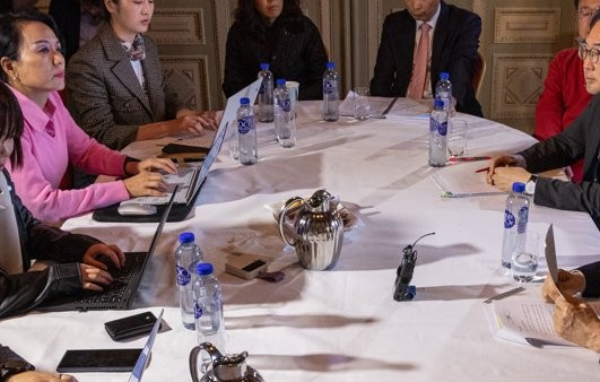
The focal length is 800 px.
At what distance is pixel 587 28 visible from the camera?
3.09 metres

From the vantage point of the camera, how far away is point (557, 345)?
1583mm

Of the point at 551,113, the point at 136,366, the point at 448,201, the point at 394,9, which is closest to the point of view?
the point at 136,366

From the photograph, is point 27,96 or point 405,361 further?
point 27,96

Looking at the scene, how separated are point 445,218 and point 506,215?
13.1 inches

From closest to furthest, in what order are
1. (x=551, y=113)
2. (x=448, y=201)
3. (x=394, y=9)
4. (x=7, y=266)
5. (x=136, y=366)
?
(x=136, y=366) → (x=7, y=266) → (x=448, y=201) → (x=551, y=113) → (x=394, y=9)

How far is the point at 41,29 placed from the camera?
8.23 ft

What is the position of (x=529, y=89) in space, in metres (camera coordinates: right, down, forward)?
(1.45, -0.64, 5.06)

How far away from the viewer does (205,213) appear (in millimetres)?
2353

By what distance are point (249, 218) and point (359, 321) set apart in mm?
684

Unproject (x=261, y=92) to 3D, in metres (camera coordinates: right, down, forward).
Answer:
(-0.16, -0.42, 3.38)

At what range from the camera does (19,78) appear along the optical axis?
2515mm

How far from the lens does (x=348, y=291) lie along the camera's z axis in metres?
1.84

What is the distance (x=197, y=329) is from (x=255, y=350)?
0.15m

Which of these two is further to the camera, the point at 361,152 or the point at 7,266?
the point at 361,152

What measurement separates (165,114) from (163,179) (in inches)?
43.0

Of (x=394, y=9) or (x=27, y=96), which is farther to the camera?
(x=394, y=9)

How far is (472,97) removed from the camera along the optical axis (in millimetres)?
3710

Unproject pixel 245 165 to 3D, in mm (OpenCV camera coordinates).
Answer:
(-189, -88, 2789)

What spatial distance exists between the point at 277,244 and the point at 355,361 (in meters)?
0.62

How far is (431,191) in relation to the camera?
97.2 inches

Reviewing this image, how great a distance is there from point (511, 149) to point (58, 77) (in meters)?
1.59

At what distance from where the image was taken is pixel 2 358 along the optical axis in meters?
1.52
